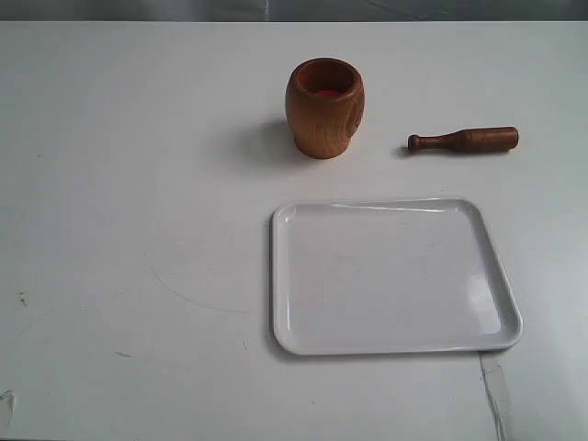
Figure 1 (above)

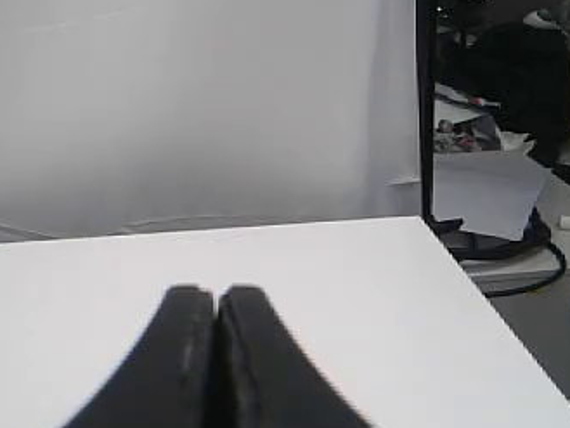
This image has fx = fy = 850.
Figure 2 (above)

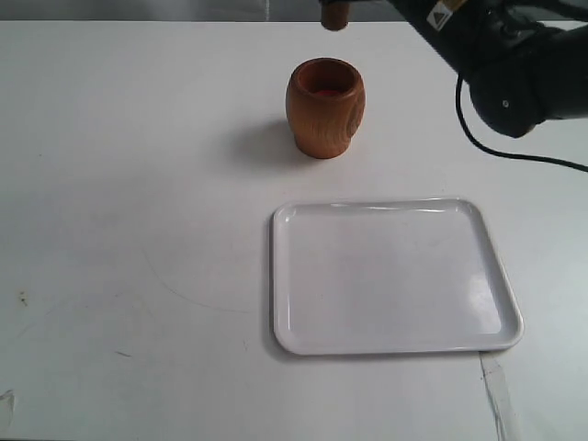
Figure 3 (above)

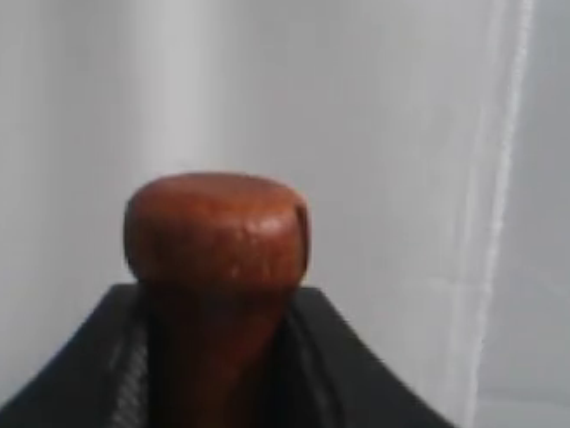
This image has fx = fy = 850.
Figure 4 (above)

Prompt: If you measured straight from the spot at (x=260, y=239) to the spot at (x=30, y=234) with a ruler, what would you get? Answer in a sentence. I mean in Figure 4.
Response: The Euclidean distance from the spot at (x=260, y=239) to the spot at (x=30, y=234) measures 62.0 cm.

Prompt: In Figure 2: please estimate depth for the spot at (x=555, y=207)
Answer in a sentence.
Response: The depth at the spot at (x=555, y=207) is 120.3 cm.

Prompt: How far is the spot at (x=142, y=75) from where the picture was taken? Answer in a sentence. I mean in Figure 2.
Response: Seen from the camera, the spot at (x=142, y=75) lies at a depth of 75.1 cm.

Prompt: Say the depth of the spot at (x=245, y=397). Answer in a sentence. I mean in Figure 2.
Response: The distance from the camera to the spot at (x=245, y=397) is 8.7 cm.

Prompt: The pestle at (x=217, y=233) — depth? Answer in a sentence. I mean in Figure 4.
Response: The pestle at (x=217, y=233) sits 10.5 cm from the camera.

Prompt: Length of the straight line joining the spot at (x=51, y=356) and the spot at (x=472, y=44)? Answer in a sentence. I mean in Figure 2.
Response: The real-world distance between the spot at (x=51, y=356) and the spot at (x=472, y=44) is approximately 324.3 cm.

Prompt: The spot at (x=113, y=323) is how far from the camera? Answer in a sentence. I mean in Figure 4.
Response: From the lens, the spot at (x=113, y=323) is about 10.3 cm away.

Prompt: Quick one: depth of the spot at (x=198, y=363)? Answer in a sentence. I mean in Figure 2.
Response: Looking through the camera, the spot at (x=198, y=363) is about 9.3 cm away.

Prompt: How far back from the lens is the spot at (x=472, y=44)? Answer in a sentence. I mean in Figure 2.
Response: The spot at (x=472, y=44) lies at roughly 356.4 cm from the camera.

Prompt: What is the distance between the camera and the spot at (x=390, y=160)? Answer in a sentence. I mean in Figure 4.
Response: The spot at (x=390, y=160) is at a depth of 52.9 cm.

